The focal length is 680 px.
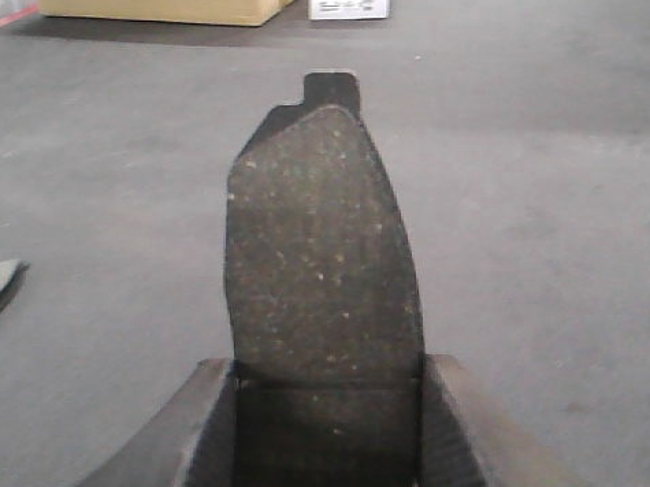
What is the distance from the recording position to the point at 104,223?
658mm

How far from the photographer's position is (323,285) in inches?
5.23

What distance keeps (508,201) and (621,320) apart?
18.8 centimetres

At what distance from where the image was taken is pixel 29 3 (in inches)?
56.91

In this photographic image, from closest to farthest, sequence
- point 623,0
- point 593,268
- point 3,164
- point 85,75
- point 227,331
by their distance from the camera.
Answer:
point 227,331
point 593,268
point 3,164
point 85,75
point 623,0

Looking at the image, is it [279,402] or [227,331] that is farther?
[227,331]

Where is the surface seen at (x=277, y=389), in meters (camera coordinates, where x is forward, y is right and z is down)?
(0.133, -0.009, 0.029)

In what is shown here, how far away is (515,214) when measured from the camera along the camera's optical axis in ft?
2.104

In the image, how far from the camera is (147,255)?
60.7 centimetres

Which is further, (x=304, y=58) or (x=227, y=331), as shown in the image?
(x=304, y=58)

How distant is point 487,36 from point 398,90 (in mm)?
287

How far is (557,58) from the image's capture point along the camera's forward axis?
101.0 cm

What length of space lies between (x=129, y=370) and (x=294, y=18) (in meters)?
0.924

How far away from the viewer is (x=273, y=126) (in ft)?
0.442

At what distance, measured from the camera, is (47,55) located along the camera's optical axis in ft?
3.705

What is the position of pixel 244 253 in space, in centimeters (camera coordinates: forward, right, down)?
(13.3, -1.6, 0.2)

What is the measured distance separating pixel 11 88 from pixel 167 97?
0.252 m

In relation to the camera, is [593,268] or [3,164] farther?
[3,164]

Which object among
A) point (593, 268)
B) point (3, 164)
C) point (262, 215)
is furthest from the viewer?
point (3, 164)

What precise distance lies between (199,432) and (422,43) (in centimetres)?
108.3

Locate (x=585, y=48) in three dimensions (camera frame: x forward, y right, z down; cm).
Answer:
(104.0, 39.9, -30.0)

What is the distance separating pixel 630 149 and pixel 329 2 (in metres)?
0.667

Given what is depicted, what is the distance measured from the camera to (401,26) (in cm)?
118.5
